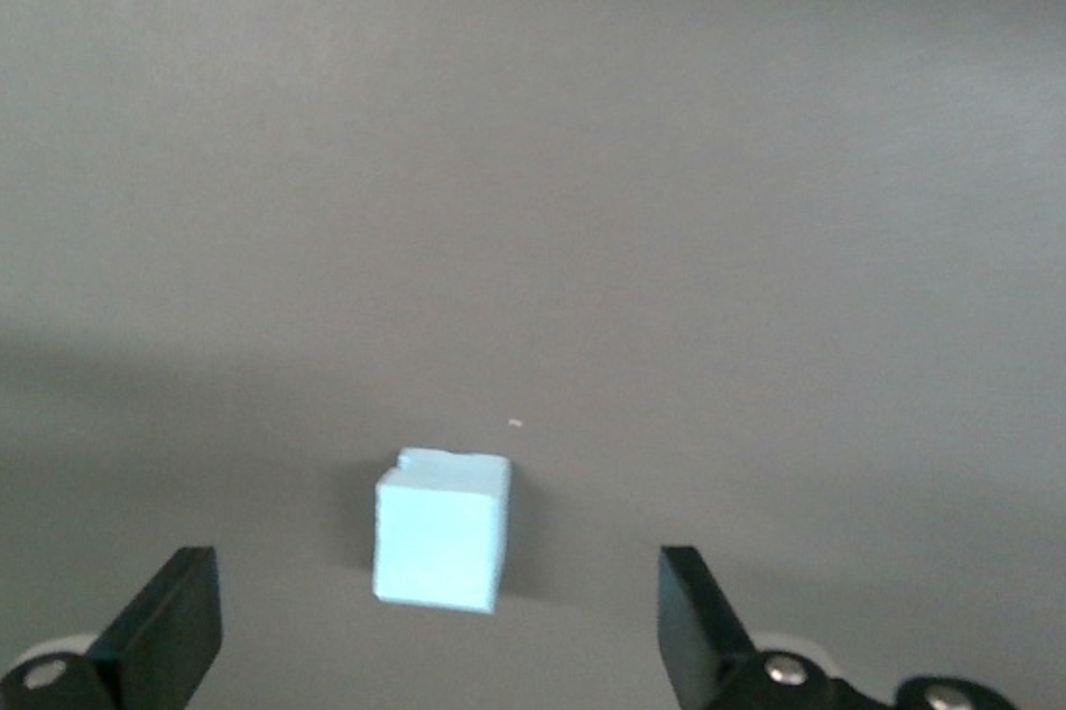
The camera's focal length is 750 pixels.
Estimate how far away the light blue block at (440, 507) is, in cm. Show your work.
True size ≈ 7.9 cm
Edges: (432, 603), (446, 453)
Size in the image = √((446 − 432)² + (603 − 453)²) = 151 px
Depth = focal length × true size / size in the image = 750 × 7.9 / 151 = 39.2 cm
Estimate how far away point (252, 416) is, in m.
0.43
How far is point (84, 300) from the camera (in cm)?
42.8
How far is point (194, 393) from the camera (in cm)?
42.8
